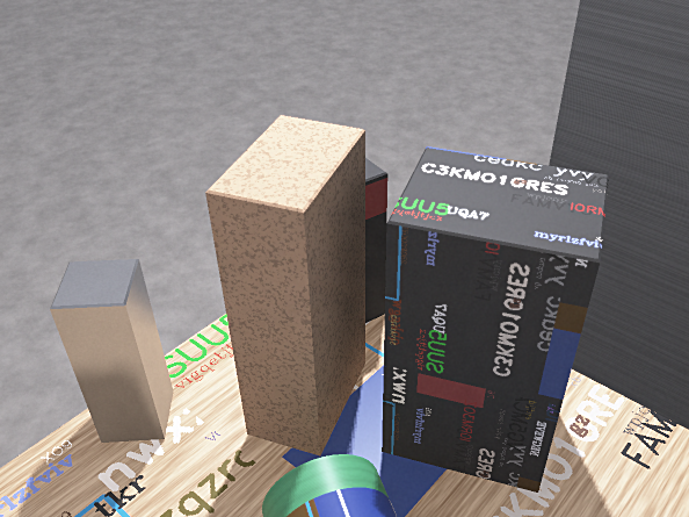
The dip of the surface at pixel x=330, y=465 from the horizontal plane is 8°.
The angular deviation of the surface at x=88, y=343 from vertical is 0°.
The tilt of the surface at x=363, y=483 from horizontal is 34°.
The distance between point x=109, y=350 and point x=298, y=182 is 108 millimetres.
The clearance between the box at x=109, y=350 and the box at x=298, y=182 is 37 millimetres.
